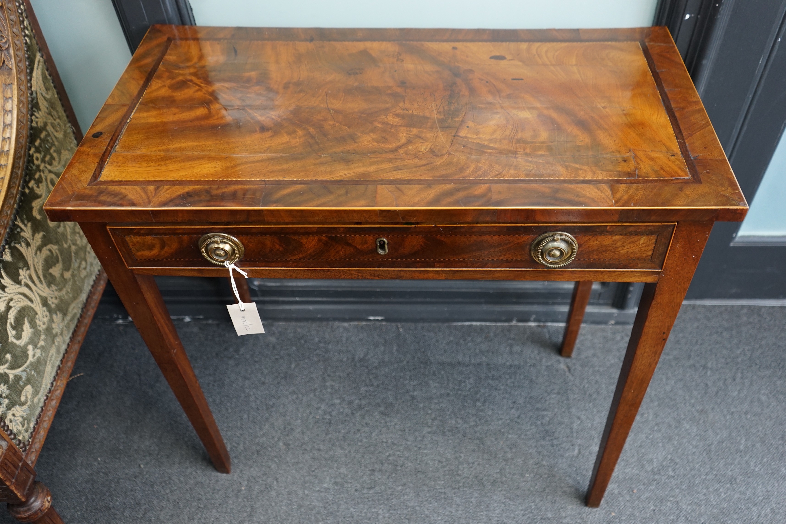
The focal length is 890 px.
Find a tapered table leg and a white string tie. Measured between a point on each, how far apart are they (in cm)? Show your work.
Tapered table leg: pixel (648, 347), depth ≈ 111.5 cm
White string tie: pixel (233, 281), depth ≈ 104.7 cm
Gap in the image plane ≈ 51.7 cm
Depth gap = 111.5 - 104.7 = 6.8 cm
Distance = sqrt(gap in the image plane^2 + depth gap^2) = sqrt(51.7^2 + 6.8^2) = 52.1 cm
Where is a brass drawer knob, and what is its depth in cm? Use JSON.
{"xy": [554, 249], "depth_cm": 101.2}
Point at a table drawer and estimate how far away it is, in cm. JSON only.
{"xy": [400, 247], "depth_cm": 103.6}
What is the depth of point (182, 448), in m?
1.483
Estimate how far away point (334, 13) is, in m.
1.314
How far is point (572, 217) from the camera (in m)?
0.973
